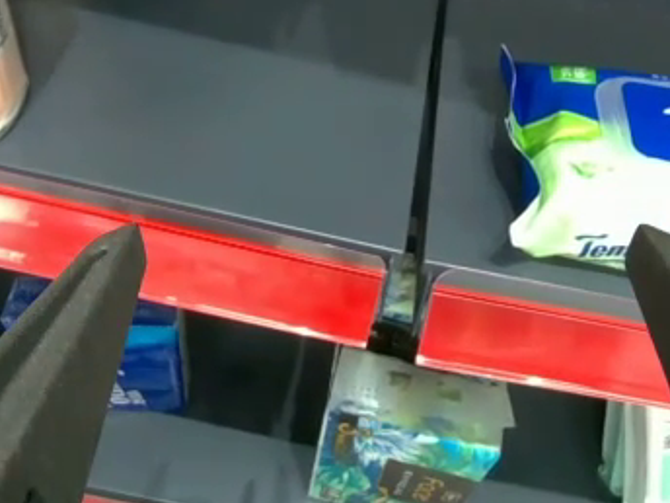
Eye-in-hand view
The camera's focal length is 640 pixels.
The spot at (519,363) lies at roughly 291 millimetres from the camera.
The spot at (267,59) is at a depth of 362 millimetres.
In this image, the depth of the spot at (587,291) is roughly 283 millimetres.
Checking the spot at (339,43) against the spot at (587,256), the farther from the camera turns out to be the spot at (339,43).
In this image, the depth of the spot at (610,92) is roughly 302 millimetres.
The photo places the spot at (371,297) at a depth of 283 millimetres.
